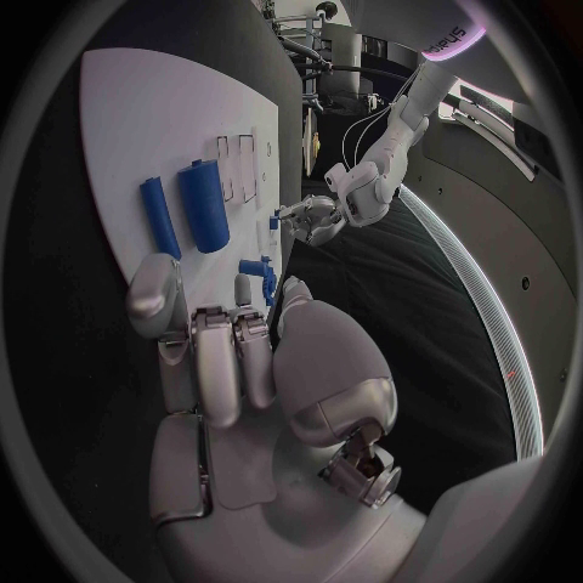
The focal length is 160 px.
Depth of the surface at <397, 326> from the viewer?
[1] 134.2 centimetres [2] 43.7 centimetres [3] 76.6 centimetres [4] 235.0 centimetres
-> [3] 76.6 centimetres
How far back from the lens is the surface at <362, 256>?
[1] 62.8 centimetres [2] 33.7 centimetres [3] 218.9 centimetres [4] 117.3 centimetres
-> [4] 117.3 centimetres
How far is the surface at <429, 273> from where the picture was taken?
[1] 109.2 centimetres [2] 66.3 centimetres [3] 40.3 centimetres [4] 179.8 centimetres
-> [1] 109.2 centimetres
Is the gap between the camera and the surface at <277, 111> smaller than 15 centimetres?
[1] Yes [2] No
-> [2] No
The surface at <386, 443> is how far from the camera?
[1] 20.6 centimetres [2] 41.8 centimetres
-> [2] 41.8 centimetres
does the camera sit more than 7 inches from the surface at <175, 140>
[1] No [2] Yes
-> [1] No
